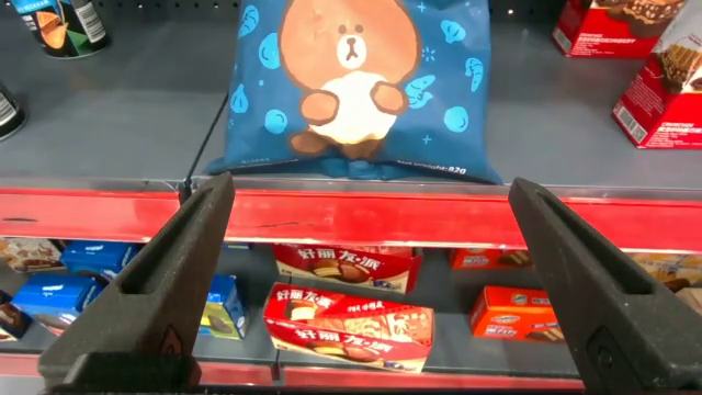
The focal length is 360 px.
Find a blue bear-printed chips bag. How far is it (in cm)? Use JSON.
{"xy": [359, 87], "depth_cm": 21.9}
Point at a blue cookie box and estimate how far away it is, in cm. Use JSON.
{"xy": [57, 295], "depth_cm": 51.1}
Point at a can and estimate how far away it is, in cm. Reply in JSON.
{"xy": [61, 21], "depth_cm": 37.0}
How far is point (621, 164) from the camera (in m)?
0.276
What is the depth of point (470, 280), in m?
0.667
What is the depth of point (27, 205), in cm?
27.5
